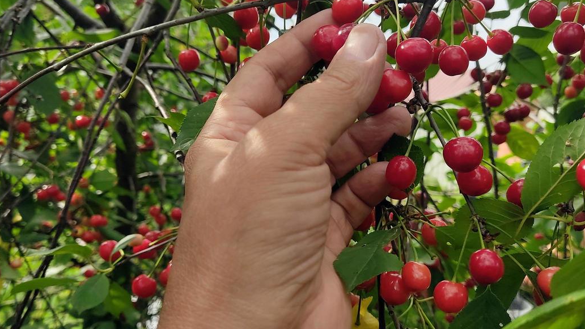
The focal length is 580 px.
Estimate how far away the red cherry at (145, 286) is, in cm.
47.2
